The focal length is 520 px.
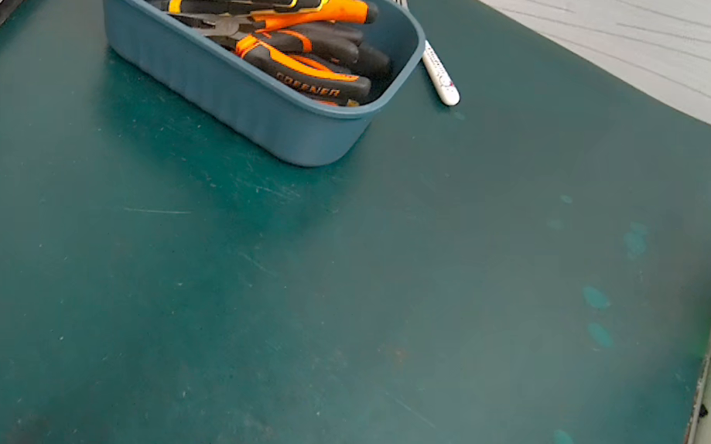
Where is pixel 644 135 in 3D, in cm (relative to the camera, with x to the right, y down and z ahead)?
(25.1, -7.6, 57.6)

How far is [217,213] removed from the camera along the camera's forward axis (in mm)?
333

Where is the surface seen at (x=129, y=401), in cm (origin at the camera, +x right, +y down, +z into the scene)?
(-11.2, 8.5, 24.3)

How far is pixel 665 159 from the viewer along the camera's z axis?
1.834 ft

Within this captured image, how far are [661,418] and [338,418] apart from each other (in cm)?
20.3

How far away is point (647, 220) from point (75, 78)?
1.514 feet

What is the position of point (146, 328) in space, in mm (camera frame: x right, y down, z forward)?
(-114, 55, 268)

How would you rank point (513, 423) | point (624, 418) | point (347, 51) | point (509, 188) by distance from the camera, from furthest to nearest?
point (509, 188) > point (347, 51) > point (624, 418) > point (513, 423)

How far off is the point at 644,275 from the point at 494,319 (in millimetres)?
141

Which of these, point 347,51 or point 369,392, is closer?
point 369,392

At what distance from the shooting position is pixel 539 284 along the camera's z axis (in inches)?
15.97

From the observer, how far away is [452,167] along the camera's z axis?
0.449m

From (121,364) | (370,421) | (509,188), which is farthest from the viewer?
(509,188)

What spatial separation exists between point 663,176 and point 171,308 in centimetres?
44.6

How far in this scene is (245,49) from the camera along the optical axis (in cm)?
35.6

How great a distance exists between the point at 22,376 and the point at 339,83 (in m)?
0.256

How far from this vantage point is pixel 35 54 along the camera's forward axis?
1.154ft

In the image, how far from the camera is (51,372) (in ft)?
0.767

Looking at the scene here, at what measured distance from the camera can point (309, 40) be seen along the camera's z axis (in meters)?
0.388

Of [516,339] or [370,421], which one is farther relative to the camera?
[516,339]

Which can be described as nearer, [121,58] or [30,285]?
[30,285]

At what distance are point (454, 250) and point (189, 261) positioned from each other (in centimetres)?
18.7

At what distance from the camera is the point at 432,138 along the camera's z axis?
0.462 metres
